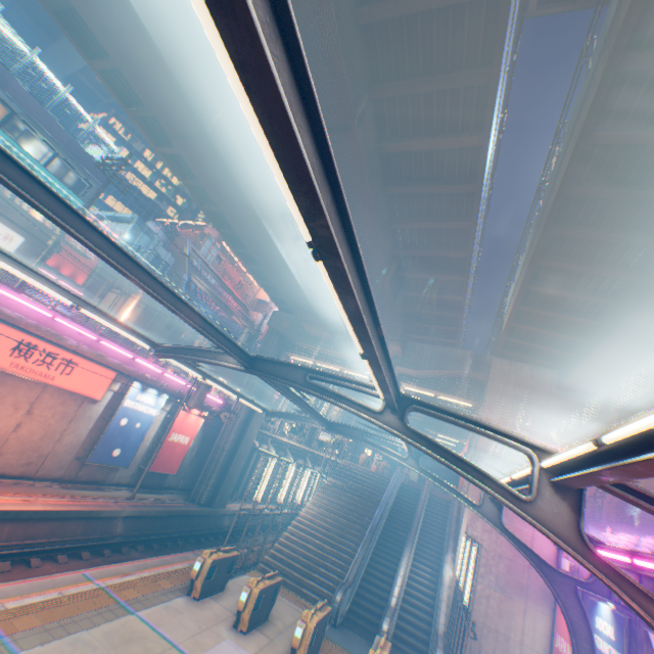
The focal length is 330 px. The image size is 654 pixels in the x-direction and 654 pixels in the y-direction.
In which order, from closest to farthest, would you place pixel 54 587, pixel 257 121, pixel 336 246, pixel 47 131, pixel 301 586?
pixel 257 121, pixel 336 246, pixel 54 587, pixel 301 586, pixel 47 131

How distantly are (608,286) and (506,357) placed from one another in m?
9.31

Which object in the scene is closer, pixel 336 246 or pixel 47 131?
pixel 336 246

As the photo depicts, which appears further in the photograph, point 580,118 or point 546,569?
point 546,569

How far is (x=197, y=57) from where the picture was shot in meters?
10.4

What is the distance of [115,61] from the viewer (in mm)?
10141

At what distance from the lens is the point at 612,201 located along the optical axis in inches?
403

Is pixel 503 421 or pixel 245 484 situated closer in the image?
pixel 503 421

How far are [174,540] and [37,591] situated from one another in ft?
36.9

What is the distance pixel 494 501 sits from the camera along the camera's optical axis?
11.2 m

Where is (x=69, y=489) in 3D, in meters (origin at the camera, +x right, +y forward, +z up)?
(-12.45, 15.84, -7.90)

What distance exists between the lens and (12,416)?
45.1ft

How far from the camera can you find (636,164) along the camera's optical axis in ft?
29.6

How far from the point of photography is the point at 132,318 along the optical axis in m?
31.2

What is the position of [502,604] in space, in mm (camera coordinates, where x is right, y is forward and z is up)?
(8278, 15445, -13104)

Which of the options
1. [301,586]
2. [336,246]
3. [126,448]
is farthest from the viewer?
[126,448]

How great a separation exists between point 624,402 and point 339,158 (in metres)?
20.3

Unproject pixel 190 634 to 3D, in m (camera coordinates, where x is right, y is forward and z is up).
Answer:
(-3.77, 9.05, -8.50)

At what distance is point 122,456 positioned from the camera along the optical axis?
18016 millimetres

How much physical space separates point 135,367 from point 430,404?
1803 cm

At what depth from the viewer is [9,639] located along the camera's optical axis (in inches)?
265

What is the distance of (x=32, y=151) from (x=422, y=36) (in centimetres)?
2574

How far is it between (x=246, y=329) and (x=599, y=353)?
25068 mm
